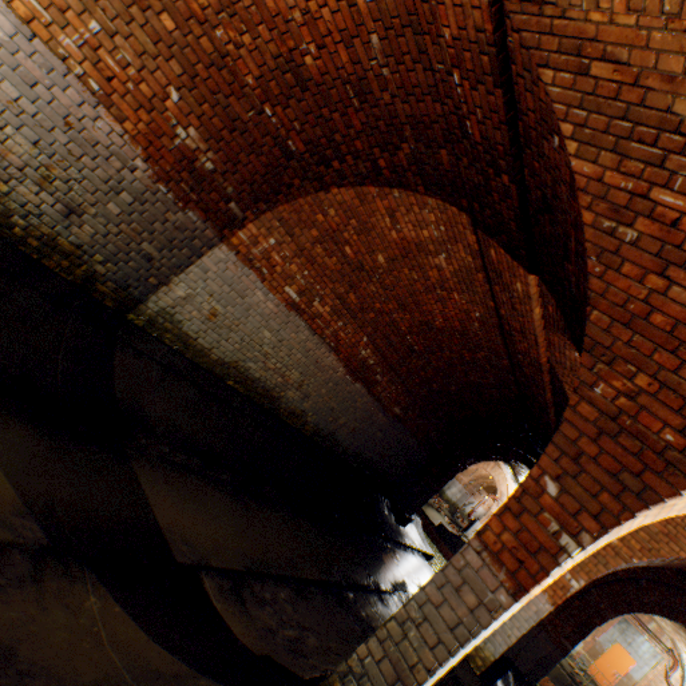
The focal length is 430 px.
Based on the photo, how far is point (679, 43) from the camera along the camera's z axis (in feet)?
6.96

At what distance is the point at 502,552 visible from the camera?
2.88 meters

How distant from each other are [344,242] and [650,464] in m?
4.82

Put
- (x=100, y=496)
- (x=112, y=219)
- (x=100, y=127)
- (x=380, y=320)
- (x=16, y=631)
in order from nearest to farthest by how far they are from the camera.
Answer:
(x=16, y=631) → (x=100, y=496) → (x=100, y=127) → (x=112, y=219) → (x=380, y=320)

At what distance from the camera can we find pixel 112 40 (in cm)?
400

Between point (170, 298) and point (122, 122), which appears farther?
point (170, 298)

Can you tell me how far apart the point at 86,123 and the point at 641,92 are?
15.2 ft

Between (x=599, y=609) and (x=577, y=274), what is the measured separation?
10164 millimetres

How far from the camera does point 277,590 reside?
4.89m

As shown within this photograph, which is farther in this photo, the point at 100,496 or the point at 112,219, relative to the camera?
the point at 112,219

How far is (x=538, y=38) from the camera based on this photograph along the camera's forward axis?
108 inches

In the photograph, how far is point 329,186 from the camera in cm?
563

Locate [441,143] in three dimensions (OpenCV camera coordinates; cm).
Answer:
(107, -214, 459)

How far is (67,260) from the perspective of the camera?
4907 millimetres

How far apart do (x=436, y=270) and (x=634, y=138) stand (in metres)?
4.27

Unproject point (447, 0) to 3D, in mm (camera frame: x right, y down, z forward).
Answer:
(750, -2438, 3052)

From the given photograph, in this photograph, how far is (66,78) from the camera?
4.02 m

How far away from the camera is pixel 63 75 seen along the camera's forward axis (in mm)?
3998

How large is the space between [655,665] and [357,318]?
938 inches

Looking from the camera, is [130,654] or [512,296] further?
[512,296]

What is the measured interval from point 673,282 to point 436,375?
7.50m

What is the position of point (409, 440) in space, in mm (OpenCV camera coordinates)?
(1902, 2745, 11918)

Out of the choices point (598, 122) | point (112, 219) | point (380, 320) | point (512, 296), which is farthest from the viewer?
point (380, 320)
